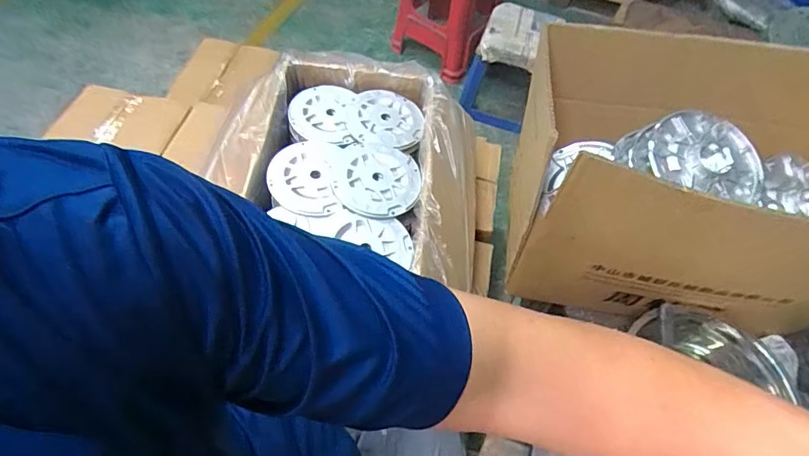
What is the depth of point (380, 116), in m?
0.822
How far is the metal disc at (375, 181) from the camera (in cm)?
75.1
